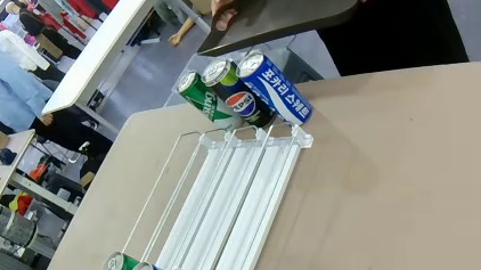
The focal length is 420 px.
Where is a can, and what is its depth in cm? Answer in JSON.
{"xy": [259, 73], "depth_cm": 58.0}
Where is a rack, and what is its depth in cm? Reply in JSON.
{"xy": [221, 210], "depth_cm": 67.0}
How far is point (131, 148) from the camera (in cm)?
107.5
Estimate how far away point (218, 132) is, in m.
0.807
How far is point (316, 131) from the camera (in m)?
0.610
